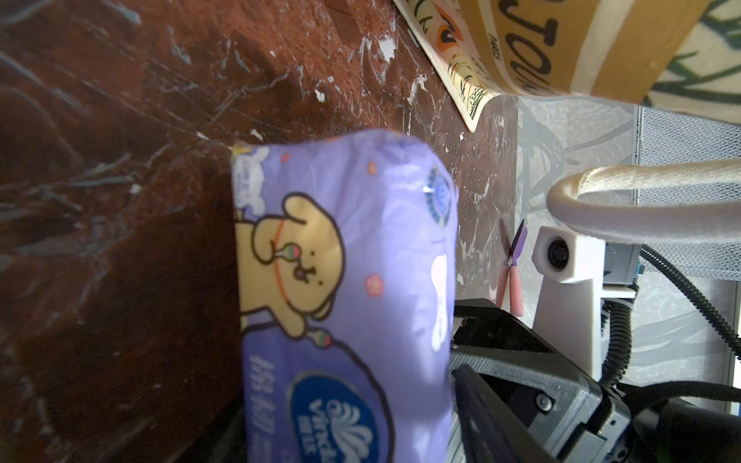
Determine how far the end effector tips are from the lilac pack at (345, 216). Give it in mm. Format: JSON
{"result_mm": 64}
